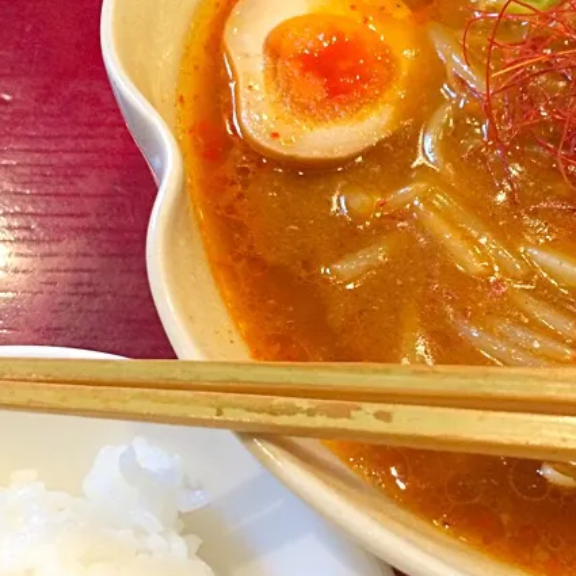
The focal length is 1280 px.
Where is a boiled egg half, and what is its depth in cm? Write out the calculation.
Position in the image: (321, 65)
Edge pixels: (239, 126), (403, 3)
Size in the image = √((403 − 239)² + (126 − 3)²) = 205 px
True size ≈ 4.9 cm
Distance from the camera = focal length × true size ÷ size in the image = 1280 × 4.9 ÷ 205 = 30.6 cm
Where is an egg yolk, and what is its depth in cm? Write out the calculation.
Position in the image: (328, 65)
Edge pixels: (264, 54), (395, 77)
Size in the image = √((395 − 264)² + (77 − 54)²) = 133 px
True size ≈ 3.2 cm
Distance from the camera = focal length × true size ÷ size in the image = 1280 × 3.2 ÷ 133 = 30.8 cm
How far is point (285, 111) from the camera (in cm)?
30.4
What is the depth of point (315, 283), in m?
0.290
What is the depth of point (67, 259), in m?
0.339
